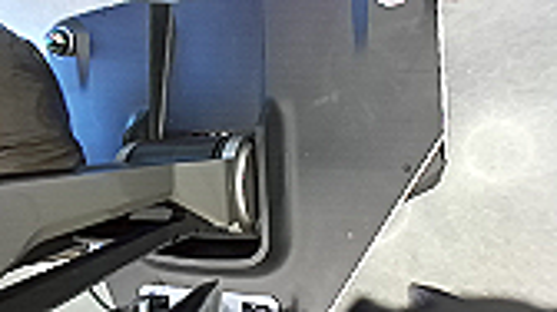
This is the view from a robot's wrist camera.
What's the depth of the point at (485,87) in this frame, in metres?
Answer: It's about 0.599 metres away.
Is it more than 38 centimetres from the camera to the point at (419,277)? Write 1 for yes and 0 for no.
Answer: 1
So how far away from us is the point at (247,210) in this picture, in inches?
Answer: Maybe 13.9 inches.
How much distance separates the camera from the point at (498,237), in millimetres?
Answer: The camera is 605 millimetres from the point at (498,237).
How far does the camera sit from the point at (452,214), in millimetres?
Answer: It's 631 millimetres away.
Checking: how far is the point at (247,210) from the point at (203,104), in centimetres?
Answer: About 21.0 centimetres apart.
